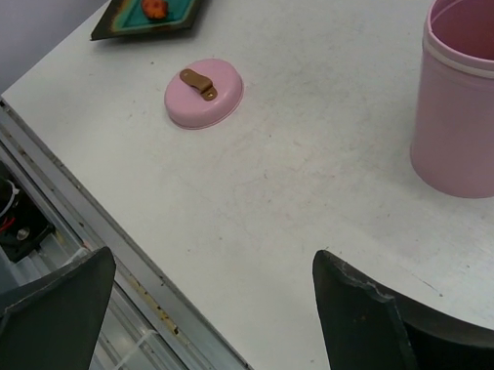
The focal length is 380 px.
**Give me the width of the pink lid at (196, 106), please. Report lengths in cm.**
10.5

